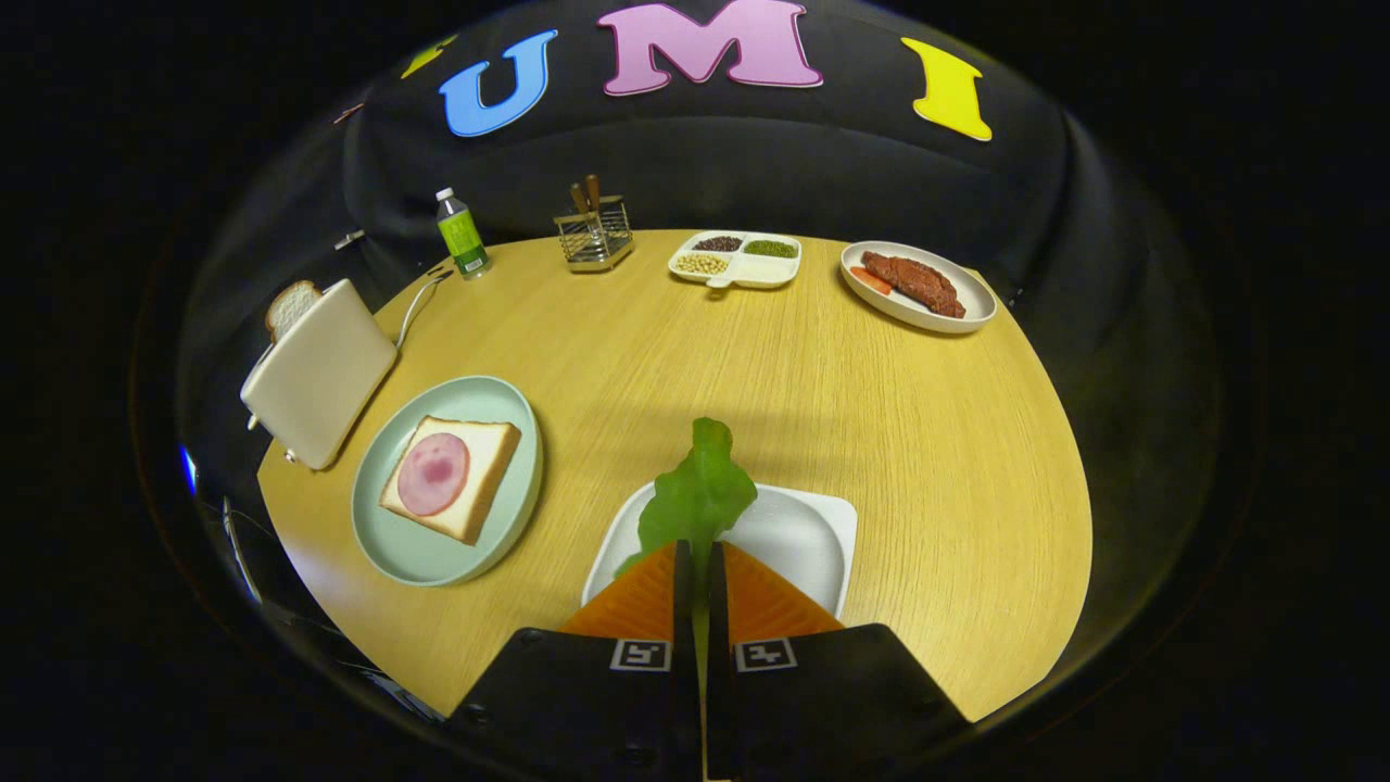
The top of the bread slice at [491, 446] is 0.026 m above the work surface.
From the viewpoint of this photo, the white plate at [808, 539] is 0.191 m away.
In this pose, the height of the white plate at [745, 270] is 0.021 m.
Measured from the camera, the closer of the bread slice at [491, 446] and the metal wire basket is the bread slice.
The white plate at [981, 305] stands 0.035 m high.
